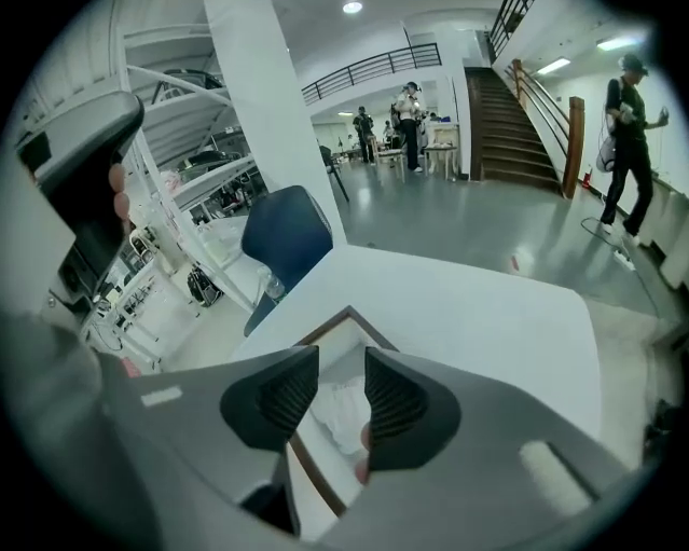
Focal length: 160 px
I need to know which of the point at (367, 267) and the point at (487, 191) is farther from the camera.
=> It's the point at (487, 191).
In terms of depth, which comes first from the camera: the point at (202, 276) or the point at (194, 233)?
=> Closer: the point at (194, 233)
From this vantage point, how far off is the point at (263, 150)? Round it.
=> That's 0.6 meters.
Estimate the distance that separates the point at (200, 275) and the point at (194, 233). Round it.
=> About 1.3 meters.
